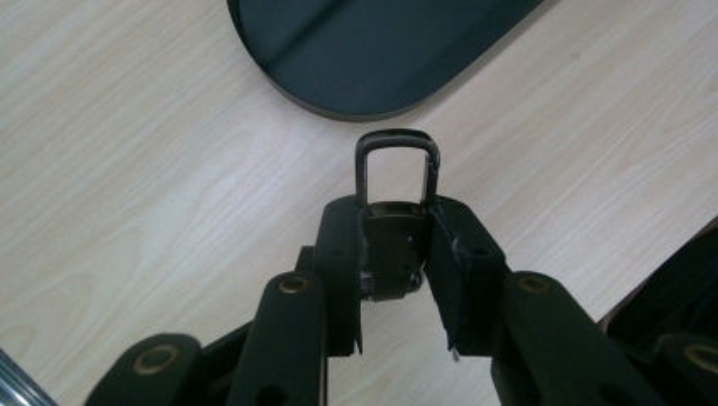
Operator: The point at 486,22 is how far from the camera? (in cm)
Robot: 23.9 centimeters
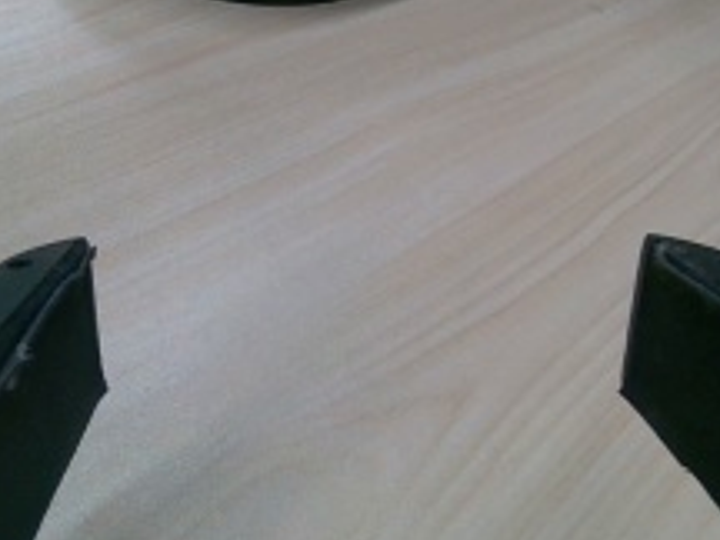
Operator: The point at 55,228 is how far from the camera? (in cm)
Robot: 16.6 centimeters
